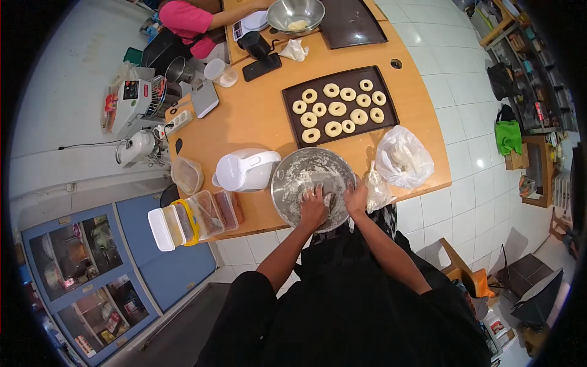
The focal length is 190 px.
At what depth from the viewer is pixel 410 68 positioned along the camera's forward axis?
505mm

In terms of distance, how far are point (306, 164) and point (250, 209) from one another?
0.295 meters

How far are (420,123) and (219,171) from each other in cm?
68.6

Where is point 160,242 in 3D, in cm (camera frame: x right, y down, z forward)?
(-48.8, 18.6, 52.1)

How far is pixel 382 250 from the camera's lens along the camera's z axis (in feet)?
1.301

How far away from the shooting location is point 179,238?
57.5 centimetres

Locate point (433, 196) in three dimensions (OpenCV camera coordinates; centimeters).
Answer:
(105.1, 4.3, 117.6)

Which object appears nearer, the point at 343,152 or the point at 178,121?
the point at 343,152

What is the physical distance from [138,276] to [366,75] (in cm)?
162.2

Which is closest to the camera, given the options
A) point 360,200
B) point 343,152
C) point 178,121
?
point 360,200

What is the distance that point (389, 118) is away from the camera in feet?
1.829

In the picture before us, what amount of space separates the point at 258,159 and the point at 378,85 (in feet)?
1.608

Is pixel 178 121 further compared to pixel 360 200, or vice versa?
pixel 178 121

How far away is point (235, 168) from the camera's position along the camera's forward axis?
49.6cm

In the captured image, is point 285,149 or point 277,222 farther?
point 277,222

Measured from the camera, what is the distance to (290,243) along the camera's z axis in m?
0.503

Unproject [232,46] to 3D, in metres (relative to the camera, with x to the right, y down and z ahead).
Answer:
(-0.293, -0.647, 0.627)

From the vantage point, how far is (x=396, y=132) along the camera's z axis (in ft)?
1.815

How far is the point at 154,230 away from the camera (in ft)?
1.715

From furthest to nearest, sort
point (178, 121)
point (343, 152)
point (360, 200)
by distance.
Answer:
point (178, 121)
point (343, 152)
point (360, 200)

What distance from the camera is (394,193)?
596mm

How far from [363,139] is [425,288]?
1.629 ft

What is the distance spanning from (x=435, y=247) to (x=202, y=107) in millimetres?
1865
